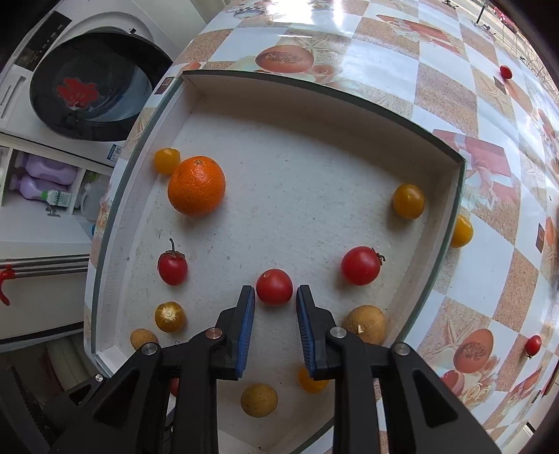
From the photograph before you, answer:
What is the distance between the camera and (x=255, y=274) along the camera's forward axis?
0.135 meters

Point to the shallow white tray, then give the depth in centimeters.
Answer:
(451,210), 8.4 centimeters

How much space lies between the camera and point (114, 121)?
48.5 cm

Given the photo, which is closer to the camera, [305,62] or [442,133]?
[442,133]

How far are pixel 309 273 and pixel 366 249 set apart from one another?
0.038 m

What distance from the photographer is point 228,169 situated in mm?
142

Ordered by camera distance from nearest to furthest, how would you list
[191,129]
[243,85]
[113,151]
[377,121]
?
[377,121] < [243,85] < [191,129] < [113,151]

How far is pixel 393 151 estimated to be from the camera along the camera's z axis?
11.4 cm

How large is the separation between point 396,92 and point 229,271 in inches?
7.26

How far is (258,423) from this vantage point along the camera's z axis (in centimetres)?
13.2

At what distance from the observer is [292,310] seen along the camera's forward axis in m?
0.129

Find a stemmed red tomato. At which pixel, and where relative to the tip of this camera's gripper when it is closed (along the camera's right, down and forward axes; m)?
(172,267), offset (-0.068, -0.017, 0.000)

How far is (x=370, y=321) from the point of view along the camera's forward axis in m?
0.098

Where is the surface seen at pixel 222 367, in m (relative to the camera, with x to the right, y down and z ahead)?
(-0.018, 0.044, 0.063)

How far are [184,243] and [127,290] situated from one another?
0.087 metres

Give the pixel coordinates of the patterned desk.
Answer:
(437, 105)

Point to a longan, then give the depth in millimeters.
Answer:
[365,325], 98 millimeters

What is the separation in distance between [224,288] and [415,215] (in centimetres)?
12.8

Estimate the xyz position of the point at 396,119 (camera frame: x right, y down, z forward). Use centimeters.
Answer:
(6.7, -6.5, 9.1)

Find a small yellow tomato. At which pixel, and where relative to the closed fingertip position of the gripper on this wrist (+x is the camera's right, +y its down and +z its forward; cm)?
(167, 161), offset (-8.2, -9.5, 1.1)

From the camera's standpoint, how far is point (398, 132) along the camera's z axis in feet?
0.318

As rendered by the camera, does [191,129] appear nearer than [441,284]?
No
